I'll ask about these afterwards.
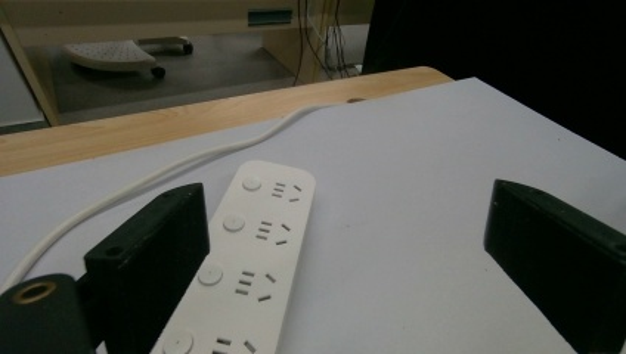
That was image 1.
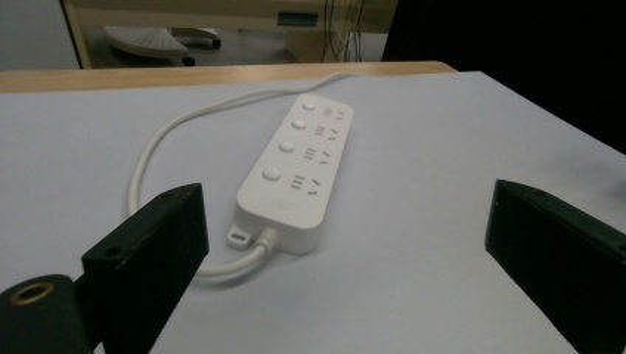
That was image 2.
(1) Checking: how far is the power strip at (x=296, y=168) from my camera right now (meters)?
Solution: Approx. 0.272 m
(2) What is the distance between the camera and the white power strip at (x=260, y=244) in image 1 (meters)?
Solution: Approx. 0.219 m
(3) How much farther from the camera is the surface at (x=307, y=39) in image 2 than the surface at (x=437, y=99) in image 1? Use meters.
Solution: 1.418 m
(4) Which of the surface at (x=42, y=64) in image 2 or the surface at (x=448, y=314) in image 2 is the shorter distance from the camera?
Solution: The surface at (x=448, y=314) in image 2
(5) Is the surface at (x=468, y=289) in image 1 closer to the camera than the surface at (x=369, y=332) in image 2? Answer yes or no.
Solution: No
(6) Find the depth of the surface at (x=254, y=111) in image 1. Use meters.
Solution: Approx. 0.432 m
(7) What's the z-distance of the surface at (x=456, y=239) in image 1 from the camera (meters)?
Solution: Approx. 0.289 m
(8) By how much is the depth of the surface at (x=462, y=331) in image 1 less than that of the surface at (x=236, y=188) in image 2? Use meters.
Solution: 0.059 m
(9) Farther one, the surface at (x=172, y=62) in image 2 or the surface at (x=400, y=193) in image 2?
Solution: The surface at (x=172, y=62) in image 2
